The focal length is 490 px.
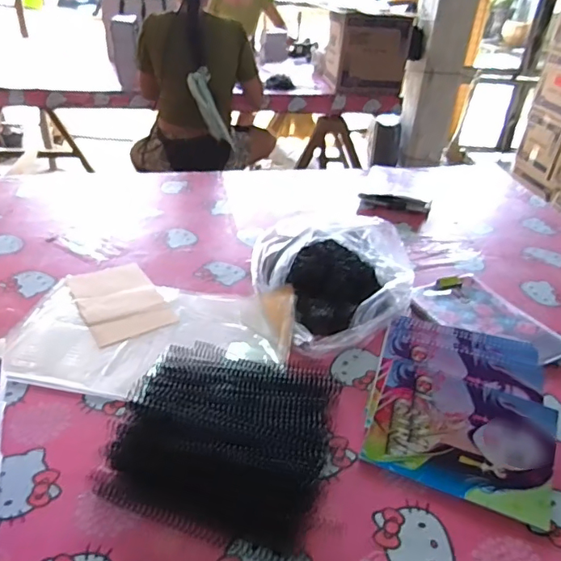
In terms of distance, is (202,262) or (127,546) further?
(202,262)

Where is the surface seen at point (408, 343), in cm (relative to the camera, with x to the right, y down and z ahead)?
(17.0, 8.6, 66.2)

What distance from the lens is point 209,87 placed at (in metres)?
1.72

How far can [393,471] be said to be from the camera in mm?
543

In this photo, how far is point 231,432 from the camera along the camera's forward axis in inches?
21.66

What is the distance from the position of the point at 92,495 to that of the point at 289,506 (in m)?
0.20

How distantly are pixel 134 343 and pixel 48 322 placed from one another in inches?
5.60

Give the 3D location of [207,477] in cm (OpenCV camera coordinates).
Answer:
(-7.9, 21.0, 51.8)

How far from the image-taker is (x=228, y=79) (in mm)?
1801

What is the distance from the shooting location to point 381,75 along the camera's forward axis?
1.99m

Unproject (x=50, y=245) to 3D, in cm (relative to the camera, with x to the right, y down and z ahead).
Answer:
(-43.1, -6.4, 91.7)

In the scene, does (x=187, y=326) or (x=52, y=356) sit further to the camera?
(x=187, y=326)

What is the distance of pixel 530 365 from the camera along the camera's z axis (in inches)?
25.48

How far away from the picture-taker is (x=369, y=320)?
72.8 cm

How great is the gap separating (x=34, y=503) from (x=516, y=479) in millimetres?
505

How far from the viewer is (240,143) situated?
1938 mm

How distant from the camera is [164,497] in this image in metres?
0.50

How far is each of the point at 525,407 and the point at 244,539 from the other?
0.36 meters

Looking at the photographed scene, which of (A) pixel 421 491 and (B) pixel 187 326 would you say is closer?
(A) pixel 421 491

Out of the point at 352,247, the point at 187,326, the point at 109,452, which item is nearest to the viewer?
the point at 109,452

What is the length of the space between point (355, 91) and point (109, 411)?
1.83 metres

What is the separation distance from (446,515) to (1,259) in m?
0.80

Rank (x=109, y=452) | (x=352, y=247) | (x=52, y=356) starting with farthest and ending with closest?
(x=352, y=247) > (x=52, y=356) > (x=109, y=452)
